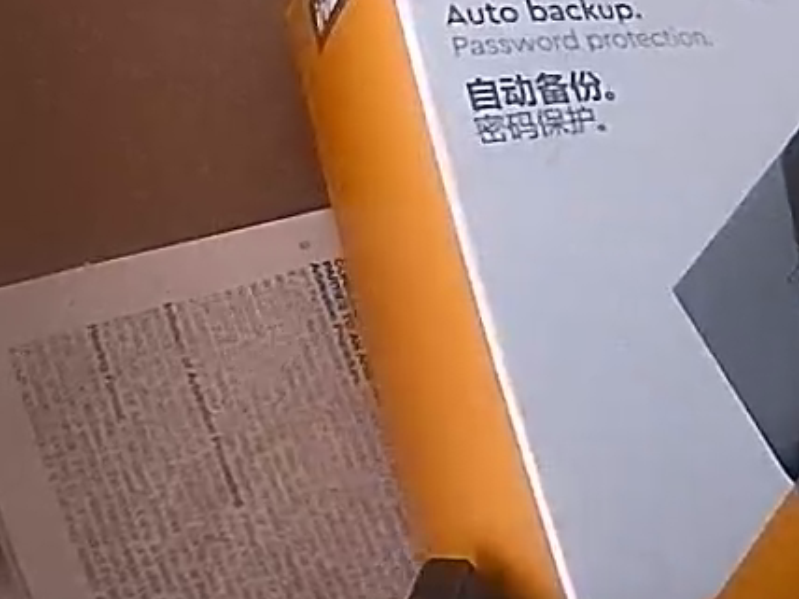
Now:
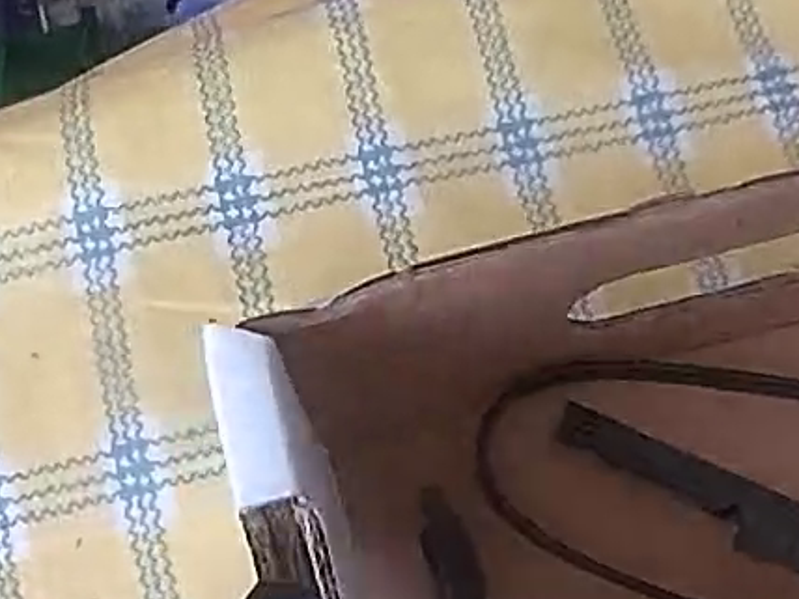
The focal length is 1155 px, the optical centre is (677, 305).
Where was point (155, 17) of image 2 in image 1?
out of view
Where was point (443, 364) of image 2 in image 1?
out of view
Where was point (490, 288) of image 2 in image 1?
out of view
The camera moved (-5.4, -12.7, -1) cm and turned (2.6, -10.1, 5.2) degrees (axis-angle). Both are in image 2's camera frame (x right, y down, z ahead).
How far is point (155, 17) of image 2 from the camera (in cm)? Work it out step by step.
Same point in image 1: out of view, so can't triangulate
Estimated depth ~ 60.9 cm
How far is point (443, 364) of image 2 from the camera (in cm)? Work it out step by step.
Same point in image 1: out of view, so can't triangulate
Estimated depth ~ 18.2 cm
